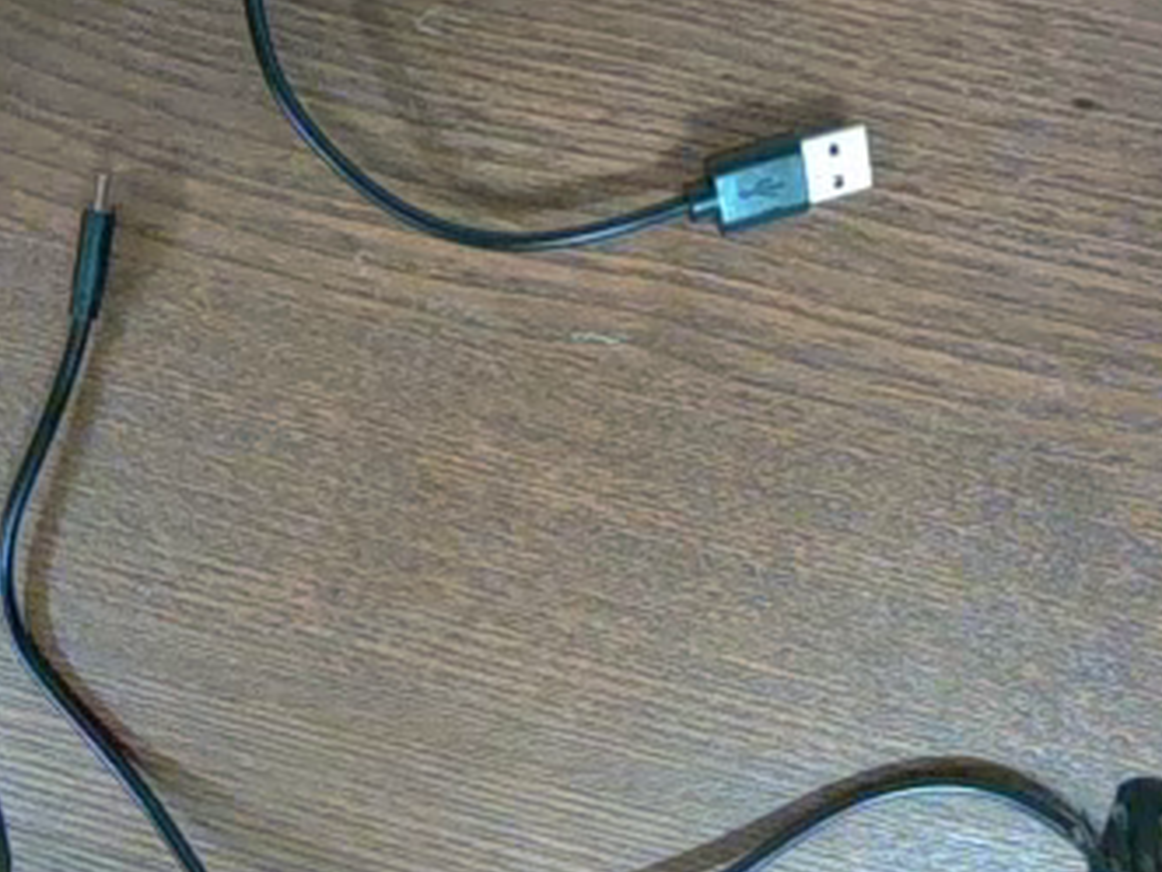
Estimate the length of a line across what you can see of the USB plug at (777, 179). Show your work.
Actual span ≈ 3.2 cm
Opposite edges: (695, 203), (866, 154)
Apparent span = √((866 - 695)² + (203 - 154)²) = 178 px
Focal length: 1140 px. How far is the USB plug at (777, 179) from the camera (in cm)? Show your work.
Distance = focal length · actual span / apparent span = 1140 · 3.2 / 178 = 20.5 cm
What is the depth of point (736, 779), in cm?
21.6
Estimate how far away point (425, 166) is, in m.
0.220
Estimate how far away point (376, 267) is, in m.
0.221
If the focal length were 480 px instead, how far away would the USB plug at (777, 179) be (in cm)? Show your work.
Distance = focal length · actual span / apparent span = 480 · 3.2 / 178 = 8.6 cm
